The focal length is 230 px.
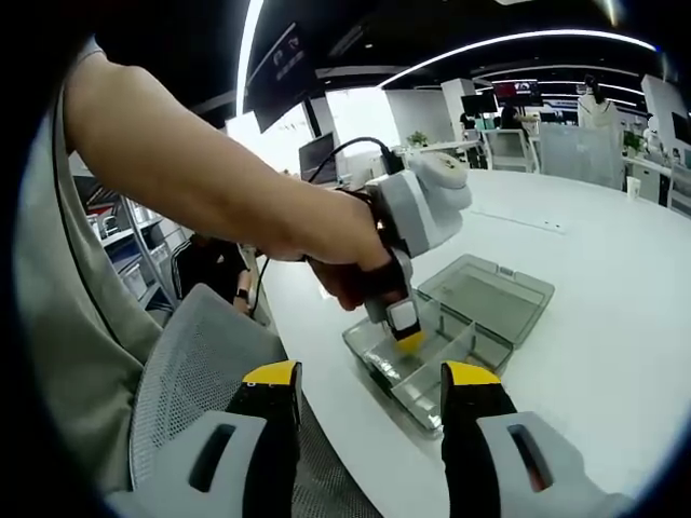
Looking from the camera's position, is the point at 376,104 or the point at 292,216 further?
the point at 376,104

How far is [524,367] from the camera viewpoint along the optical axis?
187mm

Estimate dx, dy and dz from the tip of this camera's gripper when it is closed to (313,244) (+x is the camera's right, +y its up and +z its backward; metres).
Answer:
(-0.044, 0.067, -0.021)

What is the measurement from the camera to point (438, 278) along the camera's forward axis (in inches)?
12.66

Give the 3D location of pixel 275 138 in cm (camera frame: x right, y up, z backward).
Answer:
(-162.5, 230.9, -358.1)

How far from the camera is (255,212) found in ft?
0.43

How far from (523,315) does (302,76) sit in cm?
93.9

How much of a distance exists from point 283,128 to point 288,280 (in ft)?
13.61

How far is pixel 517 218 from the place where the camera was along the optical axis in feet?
1.58

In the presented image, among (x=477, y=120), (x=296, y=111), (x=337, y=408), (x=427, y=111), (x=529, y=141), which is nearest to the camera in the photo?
(x=337, y=408)

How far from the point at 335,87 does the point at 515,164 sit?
13.546 feet

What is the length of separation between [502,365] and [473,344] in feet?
0.20

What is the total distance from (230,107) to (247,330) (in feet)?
14.51

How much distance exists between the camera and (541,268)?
1.010 ft

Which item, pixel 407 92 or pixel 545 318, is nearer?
pixel 545 318

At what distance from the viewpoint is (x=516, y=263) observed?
0.34m

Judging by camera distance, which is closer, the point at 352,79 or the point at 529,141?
the point at 529,141

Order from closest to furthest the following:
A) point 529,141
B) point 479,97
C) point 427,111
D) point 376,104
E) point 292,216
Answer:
point 292,216 < point 529,141 < point 479,97 < point 376,104 < point 427,111

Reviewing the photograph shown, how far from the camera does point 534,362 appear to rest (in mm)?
185

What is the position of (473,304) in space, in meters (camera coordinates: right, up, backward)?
(0.148, -0.057, -0.278)

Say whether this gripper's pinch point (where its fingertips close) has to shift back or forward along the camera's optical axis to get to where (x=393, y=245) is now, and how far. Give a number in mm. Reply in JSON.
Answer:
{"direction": "forward", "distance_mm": 44}

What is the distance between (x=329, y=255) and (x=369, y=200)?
5.7cm

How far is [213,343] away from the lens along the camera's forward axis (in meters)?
0.24

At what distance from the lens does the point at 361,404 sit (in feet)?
0.72

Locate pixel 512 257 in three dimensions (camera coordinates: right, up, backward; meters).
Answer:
(0.279, 0.009, -0.361)

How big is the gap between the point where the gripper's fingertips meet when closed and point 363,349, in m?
0.16

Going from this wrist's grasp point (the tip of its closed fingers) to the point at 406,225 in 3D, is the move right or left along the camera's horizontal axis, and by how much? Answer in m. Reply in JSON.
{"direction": "right", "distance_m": 0.020}
